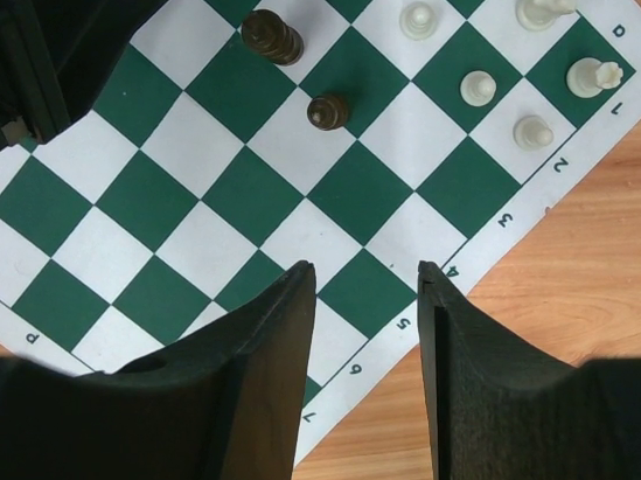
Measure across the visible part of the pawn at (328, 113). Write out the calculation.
Real span: about 1.5 cm
Endpoints: (323, 94), (333, 130)
Span in pixels = sqrt((333 - 323)^2 + (130 - 94)^2) = 37 px
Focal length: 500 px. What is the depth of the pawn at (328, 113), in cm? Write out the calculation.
Distance = focal length * real span / span in pixels = 500 * 1.5 / 37 = 20.3 cm
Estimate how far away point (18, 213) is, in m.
0.25
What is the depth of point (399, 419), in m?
0.27
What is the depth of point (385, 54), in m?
0.23
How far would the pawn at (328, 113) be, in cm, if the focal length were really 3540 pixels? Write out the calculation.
Distance = focal length * real span / span in pixels = 3540 * 1.5 / 37 = 143.5 cm
